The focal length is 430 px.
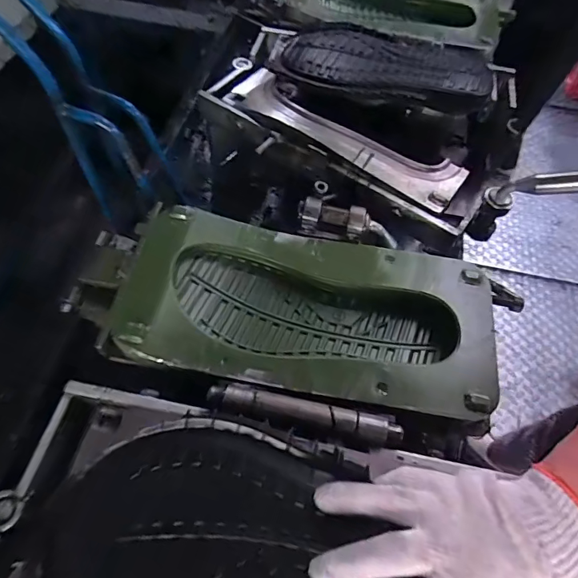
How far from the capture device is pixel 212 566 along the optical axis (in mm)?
279

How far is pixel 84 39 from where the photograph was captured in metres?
1.21

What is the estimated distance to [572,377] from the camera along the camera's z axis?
1.23m

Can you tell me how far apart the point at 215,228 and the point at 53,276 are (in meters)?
1.19

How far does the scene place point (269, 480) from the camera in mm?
306

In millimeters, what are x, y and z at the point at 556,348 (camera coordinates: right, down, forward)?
(790, 177, 1282)

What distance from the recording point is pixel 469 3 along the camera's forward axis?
2.371ft

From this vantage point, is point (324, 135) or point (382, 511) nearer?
point (382, 511)

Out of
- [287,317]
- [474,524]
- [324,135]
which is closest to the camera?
[474,524]

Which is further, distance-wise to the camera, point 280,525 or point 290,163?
point 290,163

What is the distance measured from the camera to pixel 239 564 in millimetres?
280

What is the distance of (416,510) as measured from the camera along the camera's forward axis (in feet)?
0.92

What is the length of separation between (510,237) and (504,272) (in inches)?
6.55

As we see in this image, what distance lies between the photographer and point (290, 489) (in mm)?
303

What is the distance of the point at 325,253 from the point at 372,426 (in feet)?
0.58

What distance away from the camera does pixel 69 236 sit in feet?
4.64

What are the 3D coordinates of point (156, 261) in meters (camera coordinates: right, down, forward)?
(-0.129, -0.026, 0.422)

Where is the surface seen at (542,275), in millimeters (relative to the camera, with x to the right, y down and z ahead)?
(827, -46, 1415)

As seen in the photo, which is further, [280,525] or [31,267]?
[31,267]

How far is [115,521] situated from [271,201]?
19.59 inches

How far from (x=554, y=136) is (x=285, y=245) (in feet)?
6.04

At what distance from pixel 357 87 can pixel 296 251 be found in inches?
10.13

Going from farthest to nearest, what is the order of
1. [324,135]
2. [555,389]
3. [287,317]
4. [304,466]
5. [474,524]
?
[555,389] → [324,135] → [287,317] → [304,466] → [474,524]
